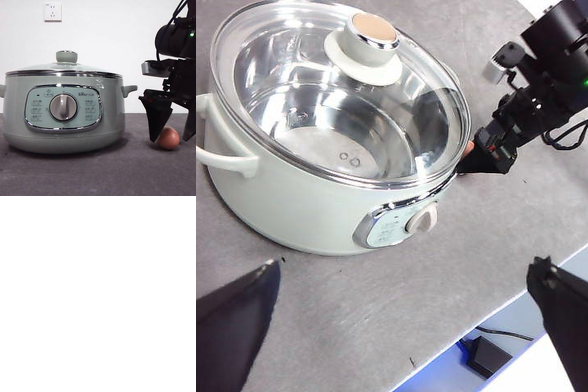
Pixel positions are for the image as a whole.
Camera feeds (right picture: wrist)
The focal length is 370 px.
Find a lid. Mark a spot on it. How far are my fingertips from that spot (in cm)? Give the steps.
Where the fingertips would meet: at (406, 271), depth ≈ 13.3 cm
Lid: at (344, 98), depth ≈ 44.8 cm
Ahead = object depth − fingertip depth = 44.8 − 13.3 = 31.5 cm
Right of the fingertips ≈ -7.5 cm
Down from the fingertips ≈ -14.5 cm
Straight-line distance = √(ahead² + right² + down²) = √(31.5² + (-7.5)² + (-14.5)²) = 35.5 cm
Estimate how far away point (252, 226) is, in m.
0.344
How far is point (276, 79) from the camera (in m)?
0.388
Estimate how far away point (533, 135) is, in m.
0.454
